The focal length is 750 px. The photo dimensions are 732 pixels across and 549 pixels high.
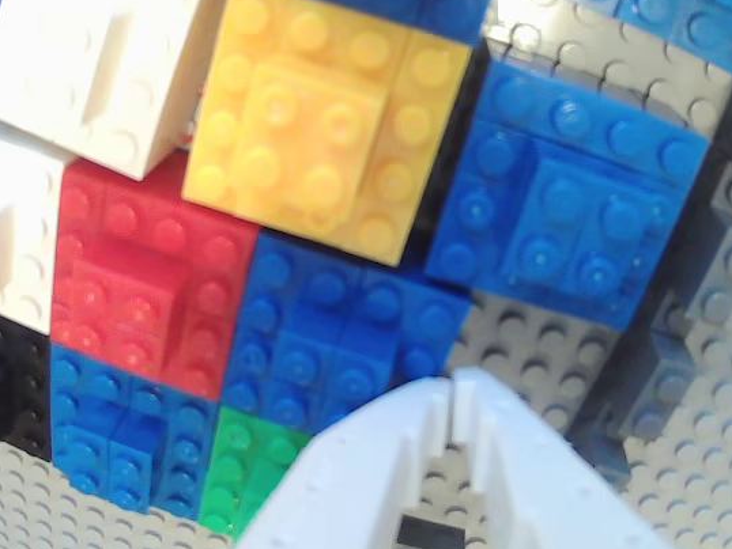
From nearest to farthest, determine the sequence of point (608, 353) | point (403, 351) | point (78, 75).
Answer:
point (78, 75) < point (403, 351) < point (608, 353)

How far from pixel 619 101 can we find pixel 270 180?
0.046m

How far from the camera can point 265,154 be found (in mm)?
86

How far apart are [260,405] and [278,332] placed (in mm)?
14

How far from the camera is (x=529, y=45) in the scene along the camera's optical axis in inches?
4.19

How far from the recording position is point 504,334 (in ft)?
0.427

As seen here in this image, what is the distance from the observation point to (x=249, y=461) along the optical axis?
121 millimetres

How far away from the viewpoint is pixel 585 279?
8.9 centimetres

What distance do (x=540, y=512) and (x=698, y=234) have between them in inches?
2.21

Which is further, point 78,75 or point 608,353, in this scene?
point 608,353

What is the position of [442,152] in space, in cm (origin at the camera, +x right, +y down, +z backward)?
(1.2, -1.8, -11.2)

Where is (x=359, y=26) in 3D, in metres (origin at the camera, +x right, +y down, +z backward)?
(-0.001, -0.031, -0.088)

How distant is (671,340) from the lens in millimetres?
116

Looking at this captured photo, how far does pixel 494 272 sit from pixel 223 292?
38 mm

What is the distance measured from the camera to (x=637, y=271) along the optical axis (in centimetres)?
9.8

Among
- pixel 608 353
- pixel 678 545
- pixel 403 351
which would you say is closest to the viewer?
pixel 403 351

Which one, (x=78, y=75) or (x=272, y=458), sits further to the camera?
(x=272, y=458)

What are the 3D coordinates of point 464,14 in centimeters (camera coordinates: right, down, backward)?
(1.2, -3.1, -8.5)

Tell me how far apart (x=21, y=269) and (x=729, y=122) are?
11.7 centimetres

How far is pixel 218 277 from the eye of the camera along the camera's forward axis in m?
0.105

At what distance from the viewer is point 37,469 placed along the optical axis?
161 mm

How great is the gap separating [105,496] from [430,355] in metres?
0.063

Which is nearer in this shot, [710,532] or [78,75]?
[78,75]
